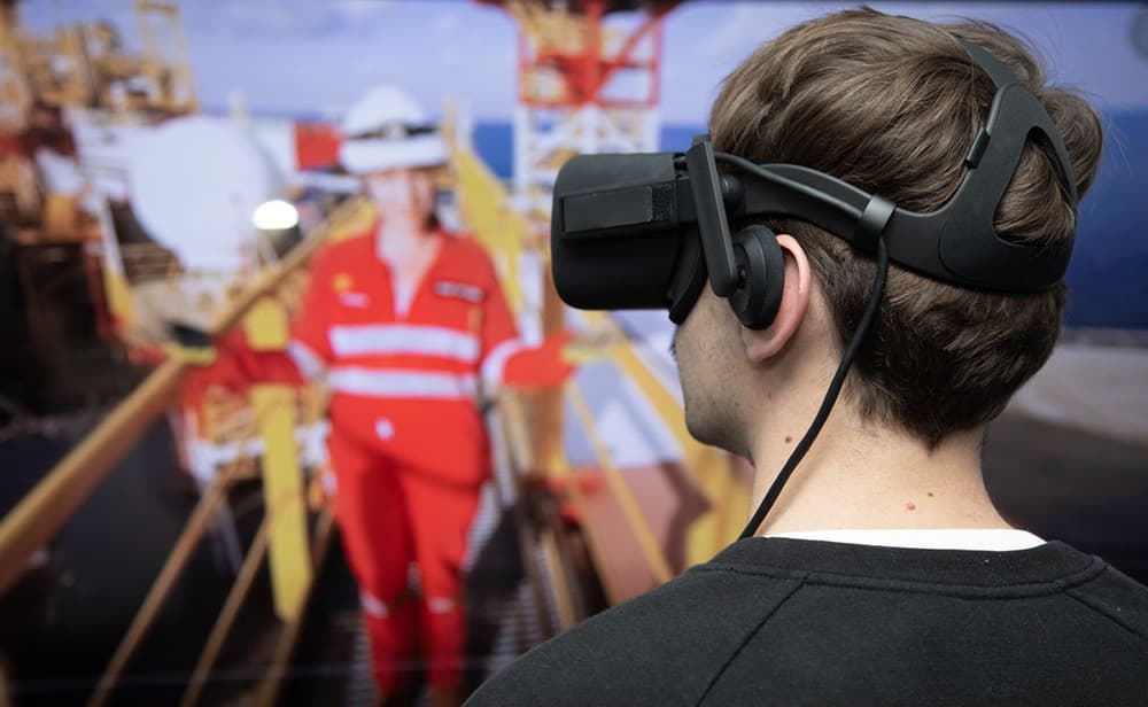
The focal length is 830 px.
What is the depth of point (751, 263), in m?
0.428
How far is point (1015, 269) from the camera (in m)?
0.424
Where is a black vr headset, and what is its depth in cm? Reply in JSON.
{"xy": [698, 202], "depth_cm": 46.0}
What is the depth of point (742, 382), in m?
0.482
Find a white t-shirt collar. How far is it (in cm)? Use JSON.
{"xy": [927, 537], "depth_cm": 42.0}
